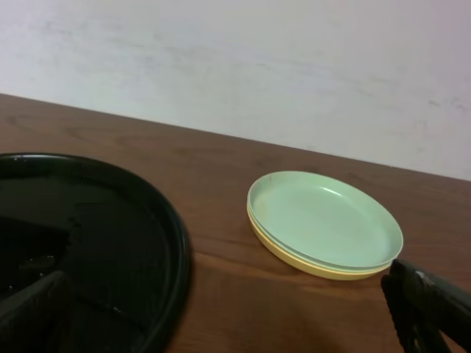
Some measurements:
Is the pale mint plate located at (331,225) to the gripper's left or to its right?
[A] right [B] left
A

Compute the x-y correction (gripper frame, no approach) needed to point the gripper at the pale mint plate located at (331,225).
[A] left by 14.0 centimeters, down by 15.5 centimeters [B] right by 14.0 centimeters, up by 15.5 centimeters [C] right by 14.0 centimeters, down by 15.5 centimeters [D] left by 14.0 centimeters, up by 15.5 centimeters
C

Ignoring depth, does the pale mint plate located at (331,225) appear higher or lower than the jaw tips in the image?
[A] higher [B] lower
A

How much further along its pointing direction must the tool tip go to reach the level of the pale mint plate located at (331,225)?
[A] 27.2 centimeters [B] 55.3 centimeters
A

